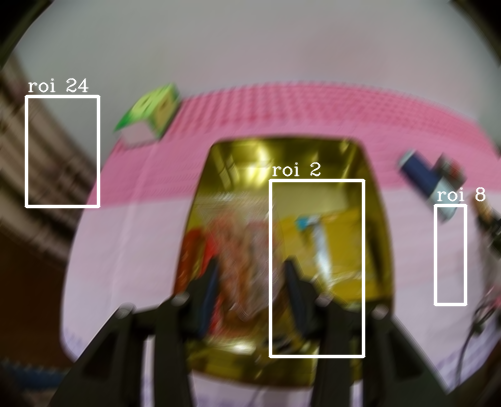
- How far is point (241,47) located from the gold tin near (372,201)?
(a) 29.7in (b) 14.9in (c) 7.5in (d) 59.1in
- (b)
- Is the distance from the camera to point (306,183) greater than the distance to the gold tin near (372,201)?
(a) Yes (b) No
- (a)
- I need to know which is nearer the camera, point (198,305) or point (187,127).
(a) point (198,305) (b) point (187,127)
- (a)
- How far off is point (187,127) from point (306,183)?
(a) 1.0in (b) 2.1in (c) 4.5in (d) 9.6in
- (d)
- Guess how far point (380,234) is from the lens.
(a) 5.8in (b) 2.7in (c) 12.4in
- (a)
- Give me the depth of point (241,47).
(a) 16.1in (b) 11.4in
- (b)
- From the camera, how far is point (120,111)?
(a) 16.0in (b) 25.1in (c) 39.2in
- (a)
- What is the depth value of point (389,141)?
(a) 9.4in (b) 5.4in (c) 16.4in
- (a)
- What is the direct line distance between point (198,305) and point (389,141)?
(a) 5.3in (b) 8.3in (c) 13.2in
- (c)
